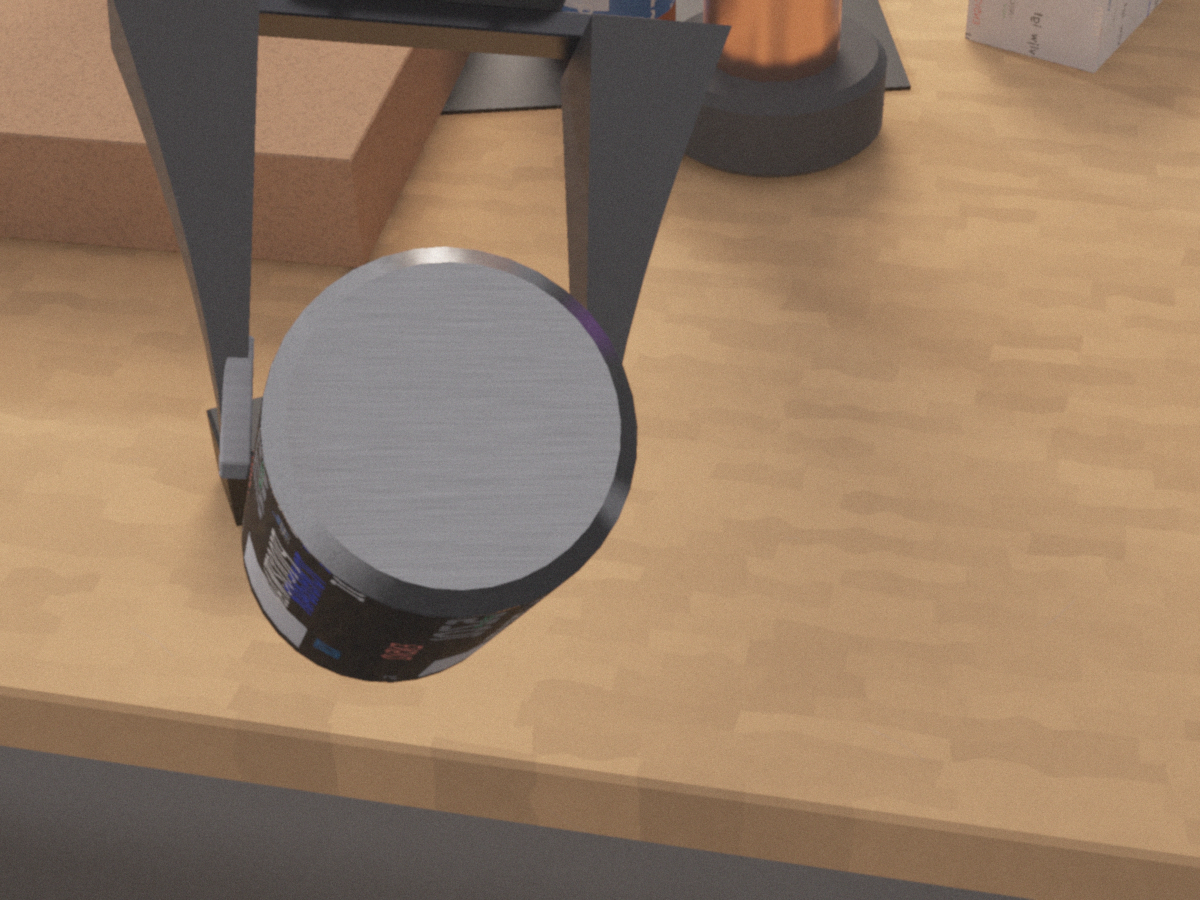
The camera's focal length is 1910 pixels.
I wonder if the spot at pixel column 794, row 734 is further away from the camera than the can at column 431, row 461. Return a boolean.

True

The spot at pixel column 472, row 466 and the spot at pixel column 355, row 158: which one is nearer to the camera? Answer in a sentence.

Between the spot at pixel column 355, row 158 and the spot at pixel column 472, row 466, the nearer to the camera turns out to be the spot at pixel column 472, row 466.

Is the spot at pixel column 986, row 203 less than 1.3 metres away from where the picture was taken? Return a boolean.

True

